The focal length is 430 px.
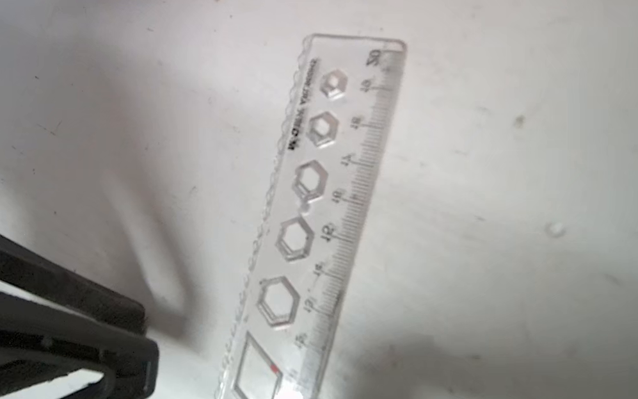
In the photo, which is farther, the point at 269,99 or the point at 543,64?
the point at 269,99

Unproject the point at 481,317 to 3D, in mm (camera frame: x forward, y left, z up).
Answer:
(106, -36, -25)

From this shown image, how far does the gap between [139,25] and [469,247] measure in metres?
0.135

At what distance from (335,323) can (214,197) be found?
52 millimetres

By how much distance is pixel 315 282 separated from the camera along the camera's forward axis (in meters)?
0.119

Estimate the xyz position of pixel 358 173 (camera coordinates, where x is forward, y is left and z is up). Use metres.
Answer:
(0.118, -0.010, 0.007)

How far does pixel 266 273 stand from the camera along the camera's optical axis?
0.407 ft

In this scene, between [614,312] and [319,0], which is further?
[319,0]

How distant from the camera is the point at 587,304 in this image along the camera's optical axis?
9.9 cm

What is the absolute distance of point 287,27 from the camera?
0.430 ft

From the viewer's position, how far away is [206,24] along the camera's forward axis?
0.471ft

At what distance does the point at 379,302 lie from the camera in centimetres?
11.4

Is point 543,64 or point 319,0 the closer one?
point 543,64

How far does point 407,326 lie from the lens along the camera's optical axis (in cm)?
11.1

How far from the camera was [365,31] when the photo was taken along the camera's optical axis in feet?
0.399

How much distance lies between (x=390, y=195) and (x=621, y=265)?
48mm

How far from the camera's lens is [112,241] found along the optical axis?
147 mm

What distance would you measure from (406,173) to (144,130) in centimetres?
9.2

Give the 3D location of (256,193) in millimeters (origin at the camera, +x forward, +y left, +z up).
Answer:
(128, 19, 2)

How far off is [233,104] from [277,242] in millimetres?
44

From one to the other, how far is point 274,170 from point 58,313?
0.067 meters
